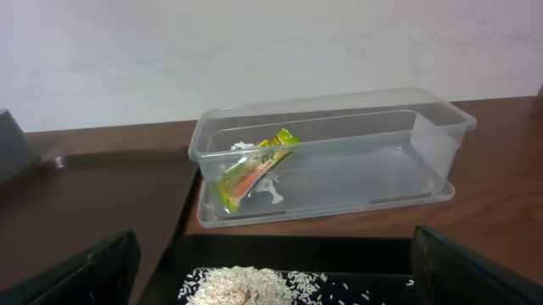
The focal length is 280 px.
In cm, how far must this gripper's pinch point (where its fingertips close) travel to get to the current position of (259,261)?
19.5

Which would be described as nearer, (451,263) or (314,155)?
(451,263)

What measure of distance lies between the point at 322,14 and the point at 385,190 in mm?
346

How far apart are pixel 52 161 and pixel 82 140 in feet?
0.344

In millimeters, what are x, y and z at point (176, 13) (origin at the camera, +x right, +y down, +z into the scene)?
(-175, -259, 514)

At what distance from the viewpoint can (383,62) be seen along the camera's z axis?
0.553 m

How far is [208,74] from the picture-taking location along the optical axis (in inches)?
22.47

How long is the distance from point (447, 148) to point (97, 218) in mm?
450

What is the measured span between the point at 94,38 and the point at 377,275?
2.062 ft

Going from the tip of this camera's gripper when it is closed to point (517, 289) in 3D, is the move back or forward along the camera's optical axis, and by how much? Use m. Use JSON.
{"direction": "back", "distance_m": 0.036}

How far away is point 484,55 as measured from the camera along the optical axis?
1.788 feet

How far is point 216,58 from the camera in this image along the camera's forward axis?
553mm

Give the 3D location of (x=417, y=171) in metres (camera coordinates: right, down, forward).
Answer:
(0.209, 0.029, 0.385)

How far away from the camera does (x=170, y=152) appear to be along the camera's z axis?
488 millimetres

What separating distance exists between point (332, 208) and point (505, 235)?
0.591ft

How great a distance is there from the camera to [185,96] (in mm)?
596

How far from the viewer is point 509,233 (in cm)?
29.0

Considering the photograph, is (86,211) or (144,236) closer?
(144,236)

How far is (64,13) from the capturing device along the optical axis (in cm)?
51.8

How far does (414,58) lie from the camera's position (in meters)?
0.550

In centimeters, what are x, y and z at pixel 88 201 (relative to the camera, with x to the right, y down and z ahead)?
(-26.0, 7.2, 39.3)

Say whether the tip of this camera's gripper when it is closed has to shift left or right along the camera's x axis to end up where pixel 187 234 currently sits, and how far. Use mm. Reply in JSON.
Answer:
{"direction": "left", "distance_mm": 97}

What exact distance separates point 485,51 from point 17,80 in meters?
0.973

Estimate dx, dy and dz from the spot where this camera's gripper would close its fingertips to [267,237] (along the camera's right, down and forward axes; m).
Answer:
(-0.001, 0.048, 0.169)

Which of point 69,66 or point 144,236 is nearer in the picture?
point 144,236

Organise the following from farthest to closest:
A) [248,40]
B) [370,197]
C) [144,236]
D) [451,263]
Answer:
[248,40] > [370,197] > [144,236] > [451,263]

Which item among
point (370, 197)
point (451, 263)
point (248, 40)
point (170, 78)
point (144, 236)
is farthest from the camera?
point (170, 78)
